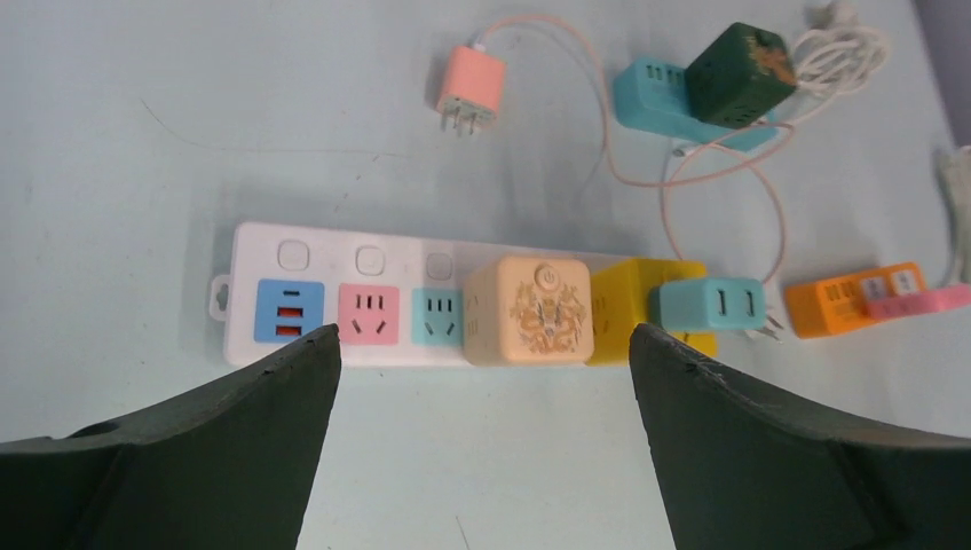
Picture this frame reflected across its horizontal center line. On which side of the pink plug @ (x=945, y=298), left or right, does the beige cube plug @ (x=527, y=292) land?
[A] right
[B] left
B
Which has fewer pixel columns between it and the image's right edge: the pink plug @ (x=945, y=298) or the beige cube plug @ (x=527, y=292)?
[A] the beige cube plug
[B] the pink plug
B
Lowering the maximum range of a depth filter until one of the pink plug @ (x=945, y=298) or the beige cube plug @ (x=527, y=292) is dropped, which goes first?
[A] the pink plug
[B] the beige cube plug
A
